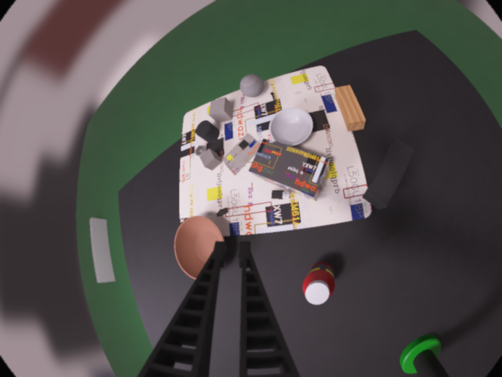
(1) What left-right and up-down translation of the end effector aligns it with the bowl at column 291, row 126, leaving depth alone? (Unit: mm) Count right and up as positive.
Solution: +99, +68
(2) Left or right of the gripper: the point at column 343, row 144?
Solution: right
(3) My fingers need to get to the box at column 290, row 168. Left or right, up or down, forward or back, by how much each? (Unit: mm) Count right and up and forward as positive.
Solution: +78, +5, +182
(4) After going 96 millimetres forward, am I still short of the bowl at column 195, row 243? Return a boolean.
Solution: True
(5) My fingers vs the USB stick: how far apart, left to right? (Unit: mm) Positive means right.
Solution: +68
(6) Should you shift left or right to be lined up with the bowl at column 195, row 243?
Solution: left
